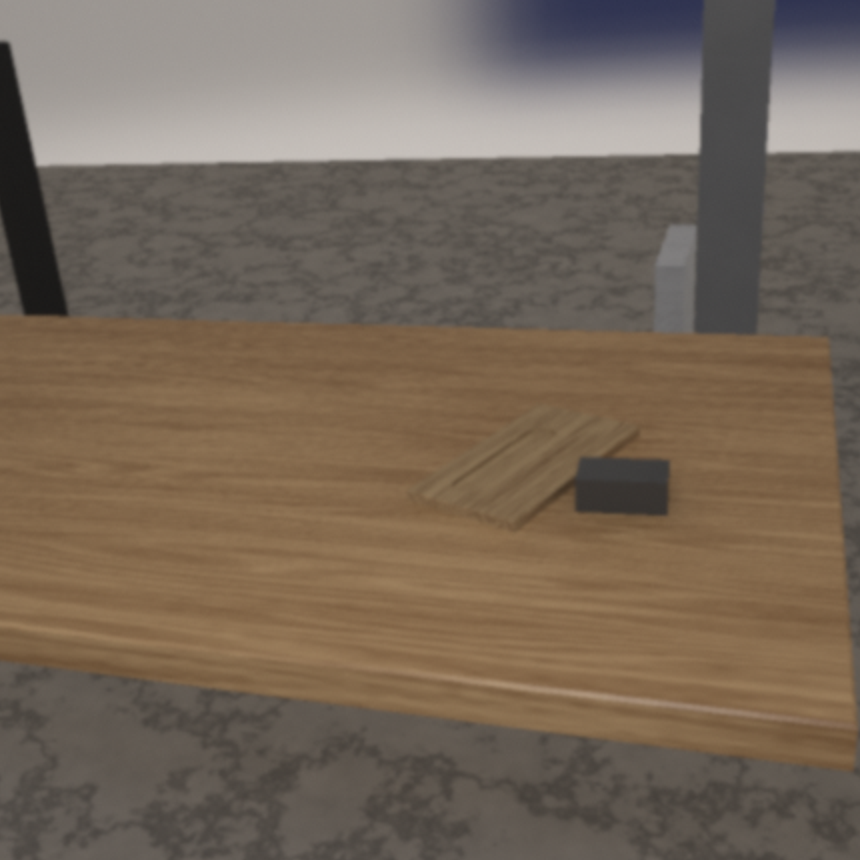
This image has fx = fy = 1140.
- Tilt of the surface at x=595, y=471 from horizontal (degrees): 2°
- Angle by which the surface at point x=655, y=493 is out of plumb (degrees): 1°
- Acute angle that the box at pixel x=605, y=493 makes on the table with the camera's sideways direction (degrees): 13°
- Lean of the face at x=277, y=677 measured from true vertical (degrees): 0°
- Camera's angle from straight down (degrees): 66°
